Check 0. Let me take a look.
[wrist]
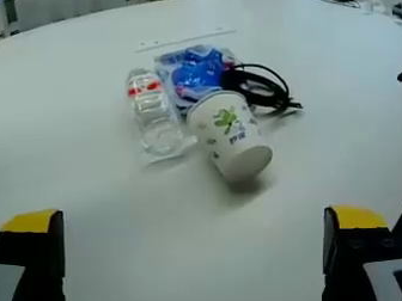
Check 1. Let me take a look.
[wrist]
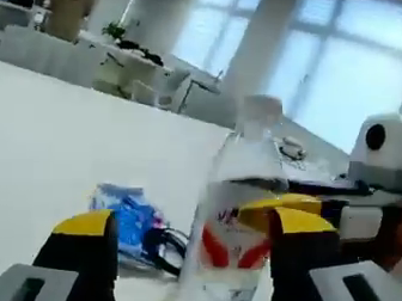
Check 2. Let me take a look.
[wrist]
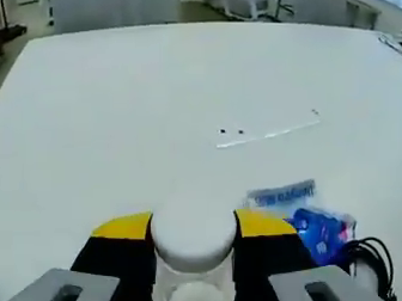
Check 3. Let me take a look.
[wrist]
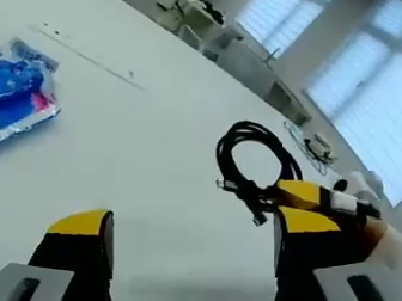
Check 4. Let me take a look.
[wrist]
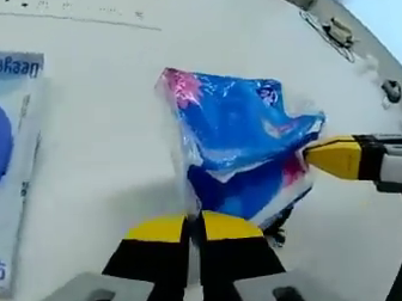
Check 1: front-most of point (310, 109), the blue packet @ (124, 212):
blue packet @ (124, 212)
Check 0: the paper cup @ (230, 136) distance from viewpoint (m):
0.238
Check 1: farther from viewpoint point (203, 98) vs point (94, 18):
point (94, 18)
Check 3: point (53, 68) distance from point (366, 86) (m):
2.644
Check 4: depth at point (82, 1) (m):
0.321
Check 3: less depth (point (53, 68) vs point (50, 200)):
point (50, 200)
